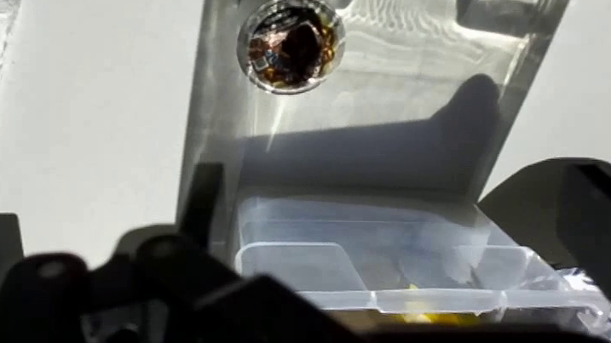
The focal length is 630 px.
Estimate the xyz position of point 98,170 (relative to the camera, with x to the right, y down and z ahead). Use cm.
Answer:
(-11.6, -0.1, 34.6)

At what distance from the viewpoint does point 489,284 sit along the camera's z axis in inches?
12.84

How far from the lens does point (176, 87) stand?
1.069 ft

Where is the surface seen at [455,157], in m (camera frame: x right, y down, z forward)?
(0.093, -0.009, 0.398)

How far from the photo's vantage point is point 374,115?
0.365 m

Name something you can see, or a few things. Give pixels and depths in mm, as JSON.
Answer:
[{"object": "shiny tray", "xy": [395, 94], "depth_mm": 359}]

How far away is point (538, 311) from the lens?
1.112 ft

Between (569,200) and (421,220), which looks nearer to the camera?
(569,200)

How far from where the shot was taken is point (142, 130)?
337 mm

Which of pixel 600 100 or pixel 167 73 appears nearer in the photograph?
pixel 167 73

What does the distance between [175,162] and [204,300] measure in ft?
0.874

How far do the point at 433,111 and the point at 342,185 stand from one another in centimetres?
7.1

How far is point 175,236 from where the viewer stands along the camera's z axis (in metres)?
0.119

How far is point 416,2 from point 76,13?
17.3cm

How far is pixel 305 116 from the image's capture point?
35.5cm

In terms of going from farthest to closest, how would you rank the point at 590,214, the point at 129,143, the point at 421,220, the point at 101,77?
the point at 421,220, the point at 129,143, the point at 101,77, the point at 590,214

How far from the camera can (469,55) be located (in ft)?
1.163

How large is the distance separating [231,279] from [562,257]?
0.390 metres
